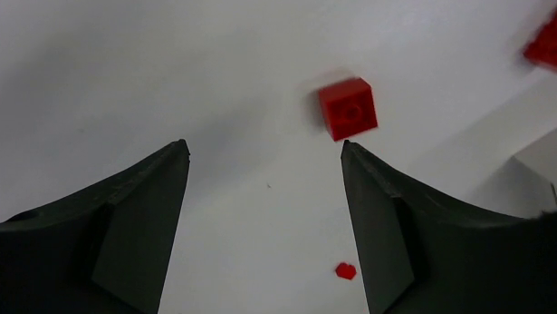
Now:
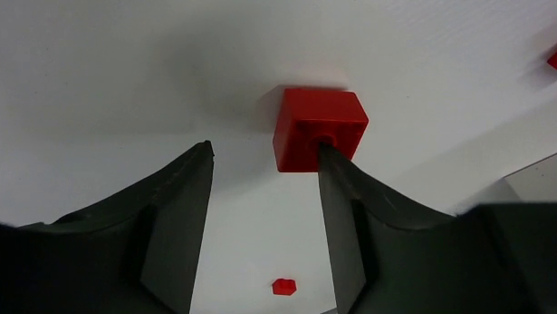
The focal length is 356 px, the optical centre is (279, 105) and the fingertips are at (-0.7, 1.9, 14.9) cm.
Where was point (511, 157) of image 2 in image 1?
[516, 136]
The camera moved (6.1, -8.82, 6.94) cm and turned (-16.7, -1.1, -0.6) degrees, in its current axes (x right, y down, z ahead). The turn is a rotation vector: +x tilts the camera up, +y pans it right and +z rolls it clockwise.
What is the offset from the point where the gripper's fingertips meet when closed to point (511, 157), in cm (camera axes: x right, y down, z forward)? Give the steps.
In image 1: (516, 136)
Lens distortion: small
Corrected for the turn = (516, 136) rotated by (16.7, 1.1, 0.6) degrees = (530, 33)
Disparity in y = 33 - 157 = -124 px
Pixels from centre = 33 - 105 = -72 px
Depth = (focal length · move down - pixels from centre · move ahead) / disparity = (356 · (-8.82) - (-72) · 6.94) / (-124) = (-3139.92 - (-499.68)) / (-124) = -2640.24 / (-124) = 21.3 cm
Right of the camera = (x - centre x) · depth / focal length = (511 - 279) · 21.3 / 356 = 13.9 cm
Down from the camera = (y - centre y) · depth / focal length = (157 - 105) · 21.3 / 356 = 3.1 cm
Offset = (right, down, depth) - fingertips = (13.9, 3.1, 21.3) - (-0.7, 1.9, 14.9) = (14.6, 1.2, 6.4) cm
Would the fingertips close on that exact spot? no
